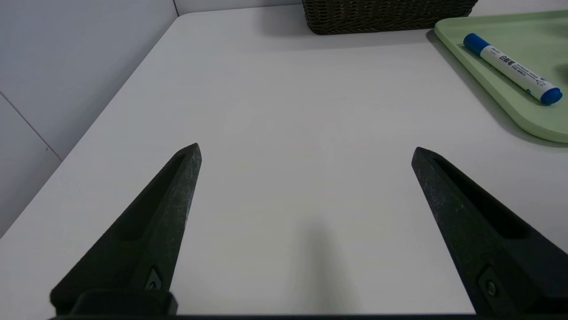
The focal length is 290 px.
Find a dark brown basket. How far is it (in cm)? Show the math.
Pixel: (336, 17)
Endpoints: (305, 17), (454, 17)
Size in pixels = 454 - 305 = 149 px
Real size: about 21.4 cm
Distance from the camera = focal length * real size / size in pixels = 290 * 21.4 / 149 = 41.7 cm
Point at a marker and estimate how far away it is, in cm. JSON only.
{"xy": [543, 90], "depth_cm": 26.8}
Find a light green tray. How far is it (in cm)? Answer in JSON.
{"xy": [527, 34], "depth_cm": 38.0}
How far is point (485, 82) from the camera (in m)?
0.294
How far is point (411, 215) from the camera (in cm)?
20.1
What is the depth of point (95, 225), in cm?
21.8
